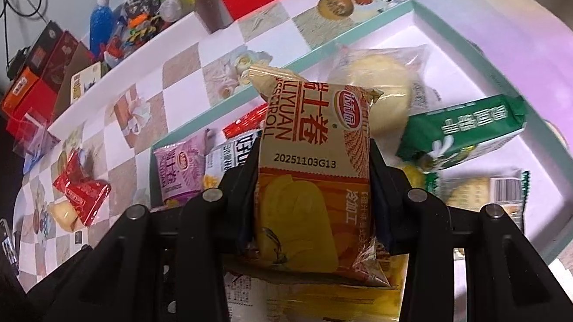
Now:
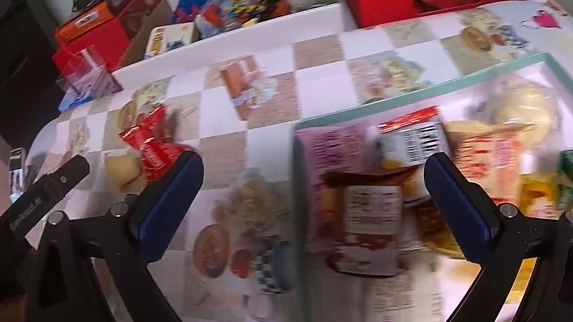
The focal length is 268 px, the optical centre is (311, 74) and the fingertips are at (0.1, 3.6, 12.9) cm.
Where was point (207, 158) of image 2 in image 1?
[114, 187]
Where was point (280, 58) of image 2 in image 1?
[153, 81]
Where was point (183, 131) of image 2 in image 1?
[97, 168]
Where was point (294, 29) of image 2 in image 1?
[163, 48]
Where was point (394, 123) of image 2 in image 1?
[235, 127]
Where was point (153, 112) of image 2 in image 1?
[70, 159]
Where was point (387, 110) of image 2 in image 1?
[224, 114]
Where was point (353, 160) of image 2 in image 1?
[183, 177]
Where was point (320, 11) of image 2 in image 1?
[180, 24]
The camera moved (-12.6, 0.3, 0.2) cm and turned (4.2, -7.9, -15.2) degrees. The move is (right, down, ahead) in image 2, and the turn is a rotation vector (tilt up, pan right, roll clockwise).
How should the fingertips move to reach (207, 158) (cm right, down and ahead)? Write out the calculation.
In image 1: (114, 187)
Lens distortion: too large to triangulate
Depth ≈ 26.2 cm
Right of the camera ≈ -11.2 cm
Down from the camera ≈ 8.9 cm
Offset = (right, down, depth) - fingertips = (-11.2, 8.9, 26.2) - (0.1, 3.6, 12.9) = (-11.3, 5.3, 13.3) cm
Between the fingers? no
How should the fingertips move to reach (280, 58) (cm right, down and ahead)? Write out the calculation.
In image 1: (153, 81)
Lens distortion: too large to triangulate
Depth ≈ 33.7 cm
Right of the camera = (x - centre x) × depth / focal length = (280 - 311) × 33.7 / 268 = -3.9 cm
Down from the camera = (y - centre y) × depth / focal length = (58 - 74) × 33.7 / 268 = -2.0 cm
Offset = (right, down, depth) - fingertips = (-3.9, -2.0, 33.7) - (0.1, 3.6, 12.9) = (-4.0, -5.6, 20.8) cm
Between the fingers? no
